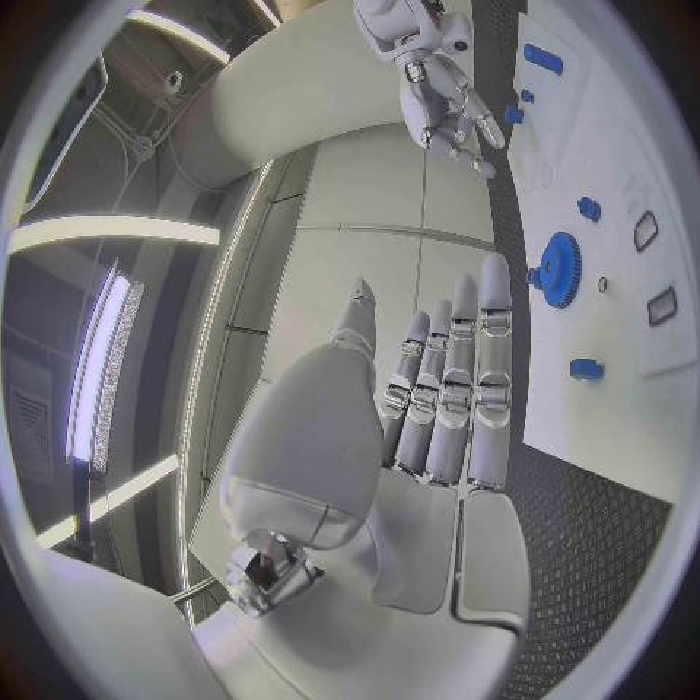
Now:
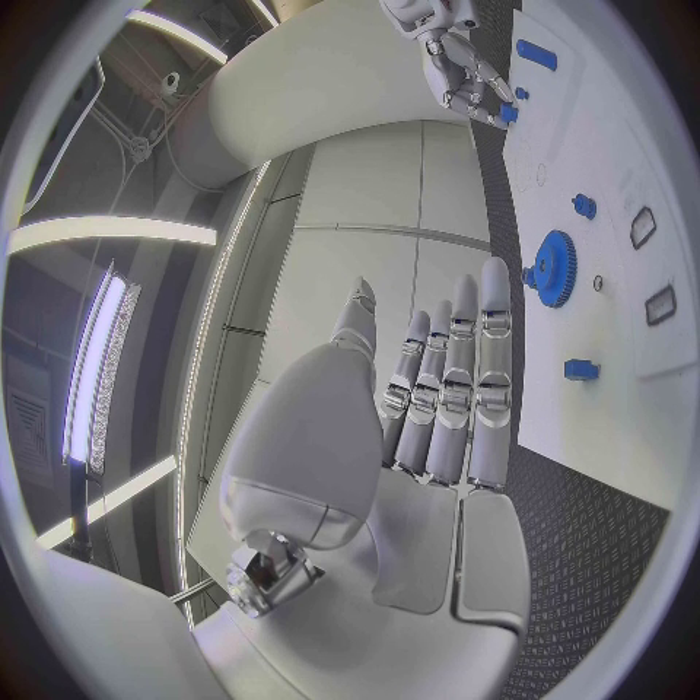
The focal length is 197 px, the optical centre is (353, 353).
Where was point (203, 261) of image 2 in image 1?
[206, 261]
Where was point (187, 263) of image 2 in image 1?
[190, 262]
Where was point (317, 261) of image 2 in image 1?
[320, 261]
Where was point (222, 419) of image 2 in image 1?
[224, 418]
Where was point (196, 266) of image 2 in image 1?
[199, 265]
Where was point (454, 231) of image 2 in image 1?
[457, 231]
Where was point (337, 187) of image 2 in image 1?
[340, 187]
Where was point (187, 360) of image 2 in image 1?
[190, 359]
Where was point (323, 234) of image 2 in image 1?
[326, 234]
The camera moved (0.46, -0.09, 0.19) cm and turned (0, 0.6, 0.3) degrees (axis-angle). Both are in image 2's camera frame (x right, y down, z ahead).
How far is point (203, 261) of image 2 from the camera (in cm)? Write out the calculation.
Match in image 1: (206, 261)
Lens distortion: too large to triangulate
Depth ≈ 147.5 cm
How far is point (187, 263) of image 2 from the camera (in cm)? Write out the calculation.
Match in image 1: (190, 262)
Lens distortion: too large to triangulate
Depth ≈ 146.9 cm
